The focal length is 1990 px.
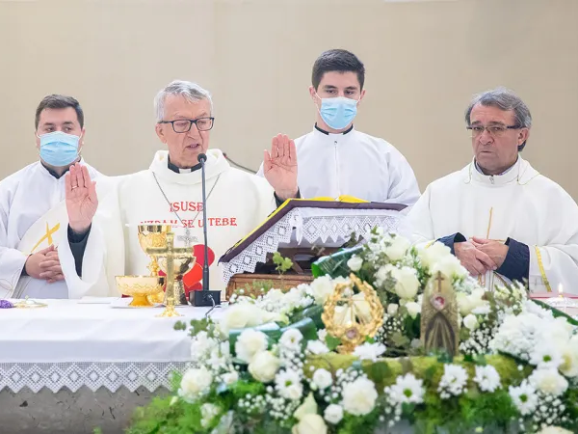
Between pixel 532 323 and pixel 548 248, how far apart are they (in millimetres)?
5456

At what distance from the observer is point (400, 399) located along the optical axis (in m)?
4.40

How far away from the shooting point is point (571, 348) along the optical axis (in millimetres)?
4549

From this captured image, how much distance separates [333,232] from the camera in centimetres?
808

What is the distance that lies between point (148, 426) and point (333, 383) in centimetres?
79

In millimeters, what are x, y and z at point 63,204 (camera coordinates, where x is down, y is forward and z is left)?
(-73, 12113, 1374)

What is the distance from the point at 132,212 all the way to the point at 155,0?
7.11m

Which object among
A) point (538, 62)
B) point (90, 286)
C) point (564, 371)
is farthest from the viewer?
point (538, 62)

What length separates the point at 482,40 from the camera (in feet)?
55.8

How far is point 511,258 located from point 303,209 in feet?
6.89

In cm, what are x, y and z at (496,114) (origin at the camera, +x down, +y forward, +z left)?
(-55, 1065, -111)

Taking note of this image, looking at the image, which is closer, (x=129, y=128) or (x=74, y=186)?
(x=74, y=186)

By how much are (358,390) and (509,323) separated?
550 millimetres

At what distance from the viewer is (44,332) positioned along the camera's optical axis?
6.71 meters

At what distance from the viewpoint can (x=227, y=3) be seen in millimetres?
17436

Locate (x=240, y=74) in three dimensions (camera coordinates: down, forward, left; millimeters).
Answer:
(-1247, 17483, 427)

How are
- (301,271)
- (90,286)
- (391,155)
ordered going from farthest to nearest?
(391,155)
(90,286)
(301,271)

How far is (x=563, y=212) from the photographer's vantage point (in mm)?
10802

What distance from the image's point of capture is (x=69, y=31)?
17510 millimetres

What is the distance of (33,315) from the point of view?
6.91 m

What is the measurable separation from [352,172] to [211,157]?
5.39 ft

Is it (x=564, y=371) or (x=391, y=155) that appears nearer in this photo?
(x=564, y=371)

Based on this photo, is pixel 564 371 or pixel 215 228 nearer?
pixel 564 371
